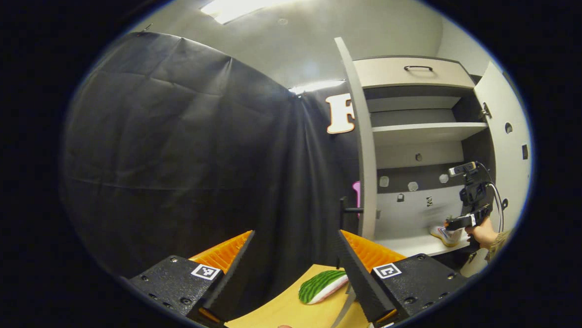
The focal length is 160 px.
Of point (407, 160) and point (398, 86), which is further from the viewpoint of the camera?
point (407, 160)

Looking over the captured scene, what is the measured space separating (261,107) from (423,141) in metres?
0.804

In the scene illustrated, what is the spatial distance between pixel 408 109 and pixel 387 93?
0.631 feet

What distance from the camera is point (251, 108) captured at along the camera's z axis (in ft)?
2.472

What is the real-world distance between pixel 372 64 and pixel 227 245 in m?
0.606

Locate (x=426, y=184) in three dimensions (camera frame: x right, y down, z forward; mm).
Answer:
(521, 92, 441)

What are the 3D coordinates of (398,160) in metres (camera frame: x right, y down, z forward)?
(0.411, -0.015, 0.505)

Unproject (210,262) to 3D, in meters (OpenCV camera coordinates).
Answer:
(-0.053, 0.072, 0.074)

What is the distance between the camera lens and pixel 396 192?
1.667ft

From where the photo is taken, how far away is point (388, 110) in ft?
1.691

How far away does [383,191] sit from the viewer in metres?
0.537

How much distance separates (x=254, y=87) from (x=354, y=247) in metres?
0.902

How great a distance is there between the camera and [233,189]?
64.2 cm

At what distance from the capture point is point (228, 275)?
0.208 feet

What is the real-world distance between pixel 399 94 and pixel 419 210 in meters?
0.497

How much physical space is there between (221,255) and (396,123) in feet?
2.283

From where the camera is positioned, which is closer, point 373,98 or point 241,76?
point 373,98

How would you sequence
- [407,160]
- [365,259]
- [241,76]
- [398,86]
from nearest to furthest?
[365,259], [398,86], [407,160], [241,76]

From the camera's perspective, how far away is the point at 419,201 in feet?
1.480

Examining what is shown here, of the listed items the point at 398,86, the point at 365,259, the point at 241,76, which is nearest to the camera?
the point at 365,259

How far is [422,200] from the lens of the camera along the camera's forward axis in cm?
44.3

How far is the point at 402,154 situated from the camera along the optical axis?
0.496m
